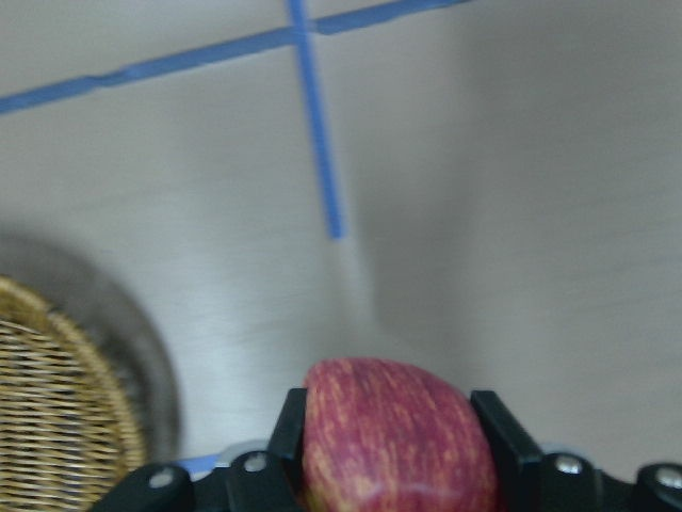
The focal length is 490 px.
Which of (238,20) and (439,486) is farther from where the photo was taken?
(238,20)

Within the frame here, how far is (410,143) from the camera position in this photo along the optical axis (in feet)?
0.91

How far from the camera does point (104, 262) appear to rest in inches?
11.45

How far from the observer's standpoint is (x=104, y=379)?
0.836 ft

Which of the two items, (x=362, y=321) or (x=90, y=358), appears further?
(x=362, y=321)

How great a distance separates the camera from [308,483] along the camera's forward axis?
12.3 cm

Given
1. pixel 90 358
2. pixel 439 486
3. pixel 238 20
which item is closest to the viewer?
pixel 439 486

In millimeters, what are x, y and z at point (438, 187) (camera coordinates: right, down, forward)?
(53, -40, 280)

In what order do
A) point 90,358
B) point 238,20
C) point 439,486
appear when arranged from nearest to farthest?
point 439,486 < point 90,358 < point 238,20

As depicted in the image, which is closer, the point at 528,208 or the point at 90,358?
the point at 90,358

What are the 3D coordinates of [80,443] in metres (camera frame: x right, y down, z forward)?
(-0.159, 0.112, 0.297)

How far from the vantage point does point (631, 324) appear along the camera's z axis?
28.3cm

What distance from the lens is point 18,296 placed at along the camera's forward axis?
0.25m

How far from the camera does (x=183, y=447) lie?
0.985 ft

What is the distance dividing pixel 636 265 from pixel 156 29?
301mm

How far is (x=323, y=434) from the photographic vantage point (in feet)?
0.42

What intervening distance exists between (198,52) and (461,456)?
25.1cm

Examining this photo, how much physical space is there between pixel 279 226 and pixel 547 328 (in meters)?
0.17

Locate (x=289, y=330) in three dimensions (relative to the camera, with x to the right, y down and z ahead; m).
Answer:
(-0.032, 0.043, 0.291)

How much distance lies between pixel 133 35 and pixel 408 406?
0.847 ft

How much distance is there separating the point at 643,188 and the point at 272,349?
9.04 inches

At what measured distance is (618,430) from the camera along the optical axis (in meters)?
0.29

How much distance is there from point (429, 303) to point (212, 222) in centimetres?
13.4
